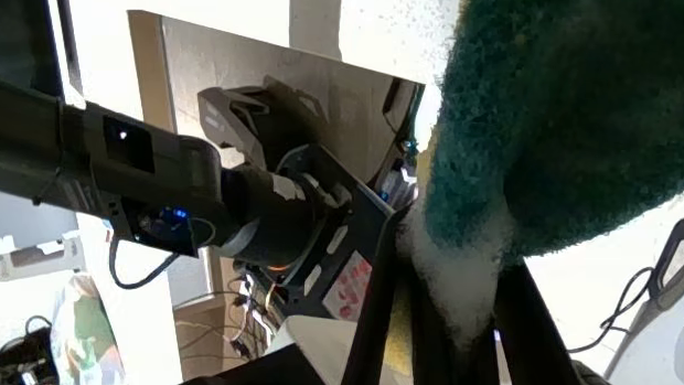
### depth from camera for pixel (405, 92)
195.7 cm.

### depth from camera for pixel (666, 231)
108.8 cm.

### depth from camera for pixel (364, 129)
215.7 cm.

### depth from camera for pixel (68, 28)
137.2 cm.

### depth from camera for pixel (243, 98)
246.4 cm.

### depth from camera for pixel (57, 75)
139.5 cm.

